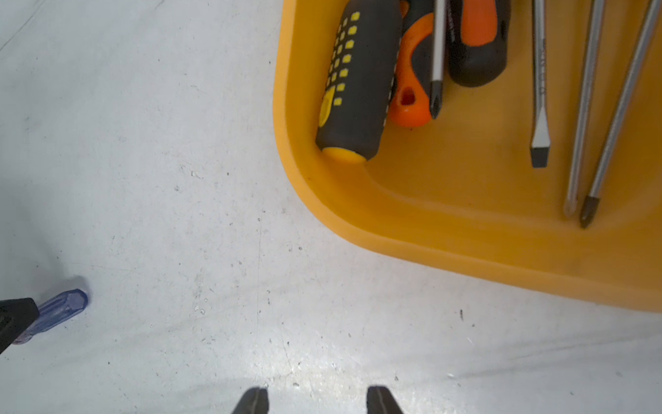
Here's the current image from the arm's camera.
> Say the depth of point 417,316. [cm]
17.2 centimetres
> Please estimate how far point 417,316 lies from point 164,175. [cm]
18.4 centimetres
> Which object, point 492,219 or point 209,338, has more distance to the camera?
point 209,338
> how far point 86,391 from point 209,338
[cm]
13.3 centimetres
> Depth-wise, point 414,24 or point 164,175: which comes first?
point 414,24
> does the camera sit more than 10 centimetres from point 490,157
yes
